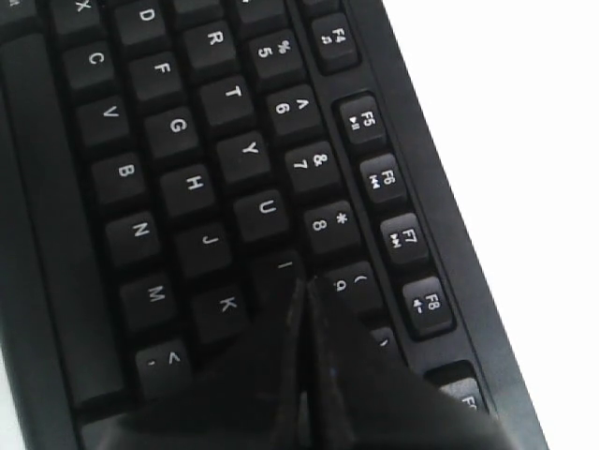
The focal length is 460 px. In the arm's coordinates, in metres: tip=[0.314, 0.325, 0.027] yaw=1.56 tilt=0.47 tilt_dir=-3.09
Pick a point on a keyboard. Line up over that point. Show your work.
Keyboard: at (204, 152)
Spot straight below the gripper: (304, 329)
Offset right in the image: about -0.033 m
Offset up in the image: about 0.052 m
Image right, in the arm's axes = (cos(yaw), sin(yaw)) = (cos(1.56), sin(1.56)) = (0.011, 1.000)
Image up, in the arm's axes = (-sin(yaw), cos(yaw)) = (-1.000, 0.011)
Move = offset right * image right + offset up * image up = -0.033 * (0.011, 1.000) + 0.052 * (-1.000, 0.011) = (-0.052, -0.032) m
New position = tip + move = (0.314, 0.325) + (-0.052, -0.032) = (0.262, 0.293) m
Length of the move = sqrt((-0.052)^2 + (-0.032)^2) = 0.061 m
Lined up before moving (within 0.02 m)? 0.061 >= 0.02, so no
